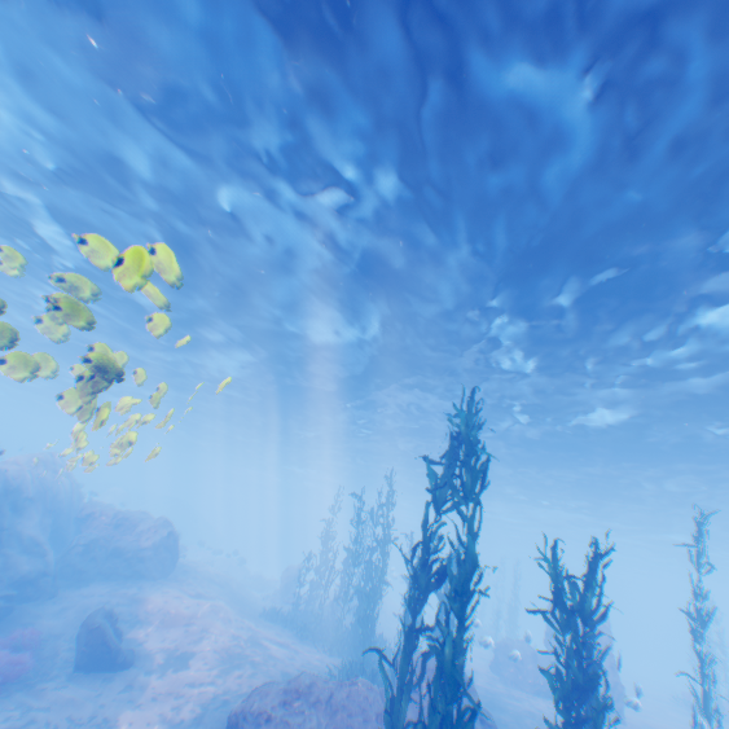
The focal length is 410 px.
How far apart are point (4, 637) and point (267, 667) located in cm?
846

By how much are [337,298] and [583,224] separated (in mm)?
8905

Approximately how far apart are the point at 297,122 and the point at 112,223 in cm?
937

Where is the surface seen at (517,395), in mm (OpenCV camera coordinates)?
(7572, 1533, 20353)

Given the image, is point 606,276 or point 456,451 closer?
point 456,451

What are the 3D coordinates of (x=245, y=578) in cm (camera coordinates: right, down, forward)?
(-1138, 2046, 3968)

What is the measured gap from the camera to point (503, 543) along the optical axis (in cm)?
7218

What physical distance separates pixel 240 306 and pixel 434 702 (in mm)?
15960

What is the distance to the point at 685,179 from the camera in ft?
30.0

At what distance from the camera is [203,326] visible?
21.6m

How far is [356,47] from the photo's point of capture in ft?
27.5

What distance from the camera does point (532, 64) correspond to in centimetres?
791

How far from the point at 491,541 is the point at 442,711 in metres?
75.6

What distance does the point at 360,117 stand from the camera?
380 inches

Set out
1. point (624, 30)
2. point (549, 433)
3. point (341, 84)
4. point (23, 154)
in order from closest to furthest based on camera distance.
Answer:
point (624, 30), point (341, 84), point (23, 154), point (549, 433)

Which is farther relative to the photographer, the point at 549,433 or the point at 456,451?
the point at 549,433

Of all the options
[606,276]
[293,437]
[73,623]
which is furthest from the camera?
[293,437]

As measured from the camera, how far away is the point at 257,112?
10.2m

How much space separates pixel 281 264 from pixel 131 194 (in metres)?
5.23

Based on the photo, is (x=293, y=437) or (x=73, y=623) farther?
(x=293, y=437)

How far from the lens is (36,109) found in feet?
38.2

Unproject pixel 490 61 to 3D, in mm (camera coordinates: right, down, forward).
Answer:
(2435, -5863, 8037)

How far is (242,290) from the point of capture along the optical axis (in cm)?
1755
